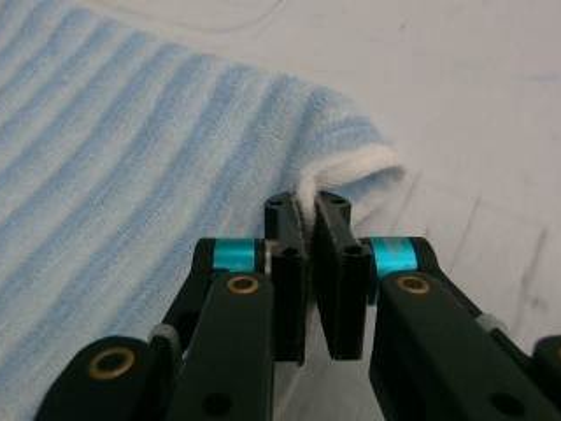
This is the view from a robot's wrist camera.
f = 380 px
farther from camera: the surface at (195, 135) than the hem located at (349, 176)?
yes
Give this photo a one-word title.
Pinch
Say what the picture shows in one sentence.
A black gripper holds the edge of a striped, towel-like cloth on a pale, marked surface.
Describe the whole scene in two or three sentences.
A black two-fingered gripper with shiny teal bands is pinching the edge of a blue and white striped cloth near its corner. The cloth lies on a whitish surface with some scuffs and dark marks.
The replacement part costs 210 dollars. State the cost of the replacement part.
210 dollars
